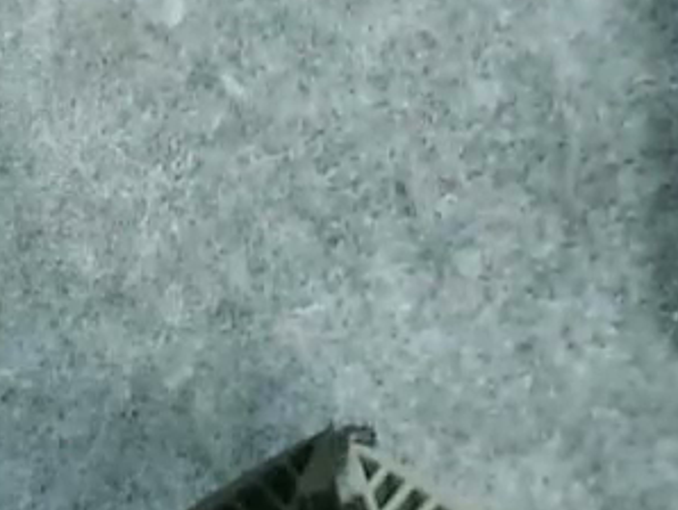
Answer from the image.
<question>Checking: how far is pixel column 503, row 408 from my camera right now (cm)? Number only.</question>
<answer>13.1</answer>
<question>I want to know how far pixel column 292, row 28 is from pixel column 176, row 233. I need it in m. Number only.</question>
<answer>0.032</answer>
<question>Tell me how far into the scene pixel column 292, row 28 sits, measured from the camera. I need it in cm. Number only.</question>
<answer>14.3</answer>
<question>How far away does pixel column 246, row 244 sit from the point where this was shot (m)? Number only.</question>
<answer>0.139</answer>
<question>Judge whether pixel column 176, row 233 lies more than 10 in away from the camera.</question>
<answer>No.</answer>
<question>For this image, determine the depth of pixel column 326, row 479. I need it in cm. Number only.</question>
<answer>11.7</answer>
